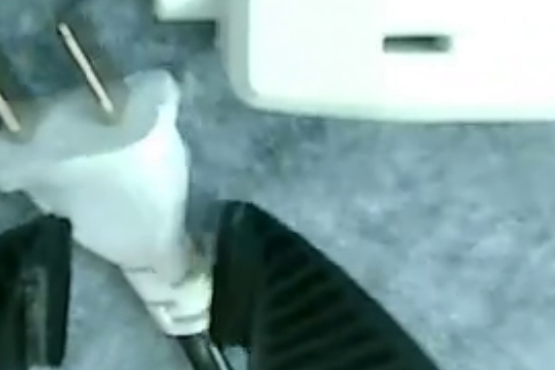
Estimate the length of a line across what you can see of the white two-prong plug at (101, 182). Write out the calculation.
Physical size: about 2.1 cm
Opposite edges: (29, 198), (188, 164)
Size in the image = sqrt((188 - 29)^2 + (198 - 164)^2) = 163 px
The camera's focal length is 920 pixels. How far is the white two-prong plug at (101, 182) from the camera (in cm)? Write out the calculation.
Distance = focal length * physical size / size in the image = 920 * 2.1 / 163 = 11.9 cm
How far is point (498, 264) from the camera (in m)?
0.128
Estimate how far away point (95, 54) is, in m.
0.114
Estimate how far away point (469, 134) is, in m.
0.119
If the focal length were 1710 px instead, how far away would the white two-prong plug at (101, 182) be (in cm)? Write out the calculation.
Distance = focal length * physical size / size in the image = 1710 * 2.1 / 163 = 22.0 cm
